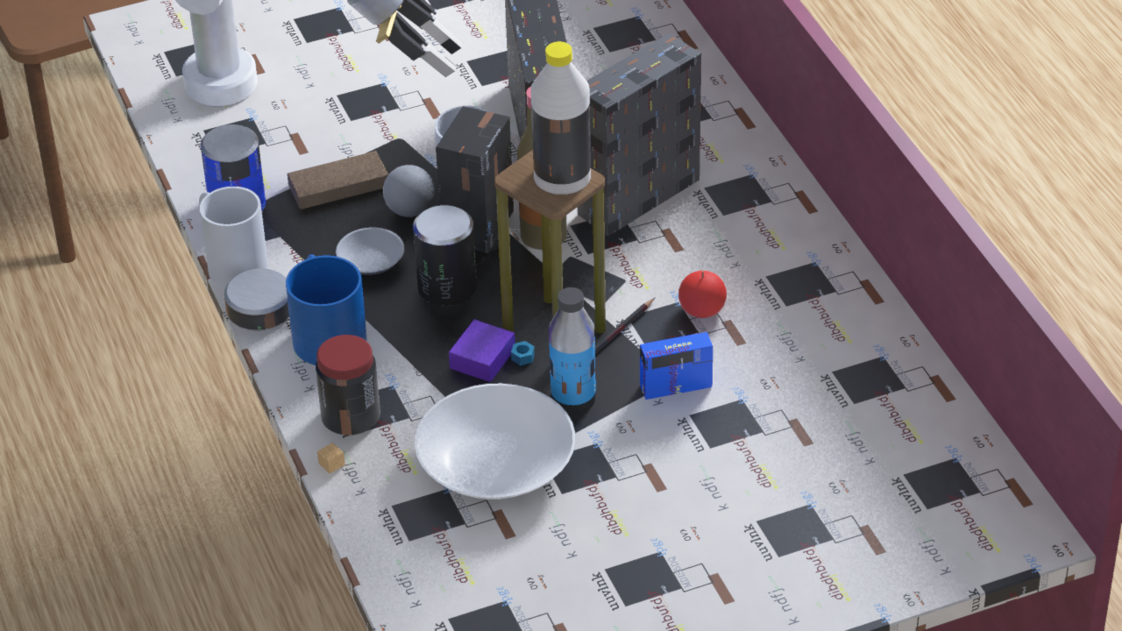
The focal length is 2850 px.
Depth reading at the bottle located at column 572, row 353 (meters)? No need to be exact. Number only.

3.3

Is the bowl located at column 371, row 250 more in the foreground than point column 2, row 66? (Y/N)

Y

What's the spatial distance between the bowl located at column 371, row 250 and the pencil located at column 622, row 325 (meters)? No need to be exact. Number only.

0.4

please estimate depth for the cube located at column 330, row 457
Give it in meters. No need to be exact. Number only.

3.3

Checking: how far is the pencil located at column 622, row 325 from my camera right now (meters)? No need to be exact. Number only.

3.5

